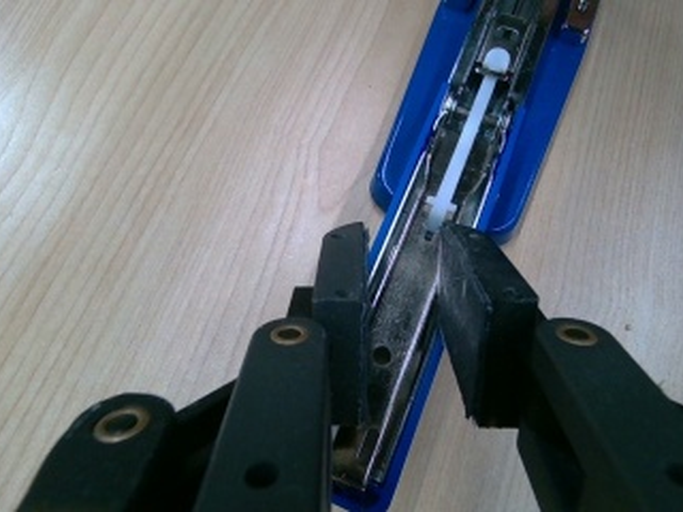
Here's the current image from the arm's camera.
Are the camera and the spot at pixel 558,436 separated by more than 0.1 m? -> no
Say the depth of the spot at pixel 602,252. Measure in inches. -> 5.8
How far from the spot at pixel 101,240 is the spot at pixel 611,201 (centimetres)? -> 17.2
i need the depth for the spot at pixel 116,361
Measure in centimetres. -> 14.2
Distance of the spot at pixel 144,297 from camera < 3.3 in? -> no
